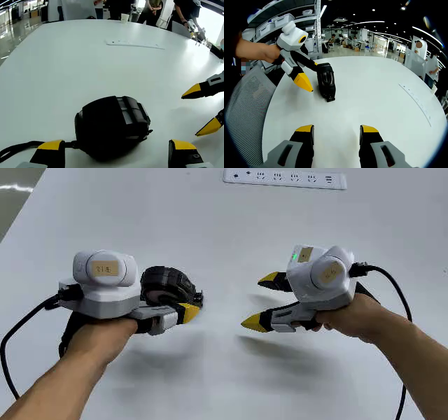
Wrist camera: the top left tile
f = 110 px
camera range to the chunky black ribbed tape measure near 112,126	4in
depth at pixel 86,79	10in
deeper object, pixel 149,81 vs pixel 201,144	pixel 149,81
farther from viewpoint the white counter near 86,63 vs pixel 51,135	the white counter near 86,63
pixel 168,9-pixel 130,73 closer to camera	pixel 130,73
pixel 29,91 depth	8in
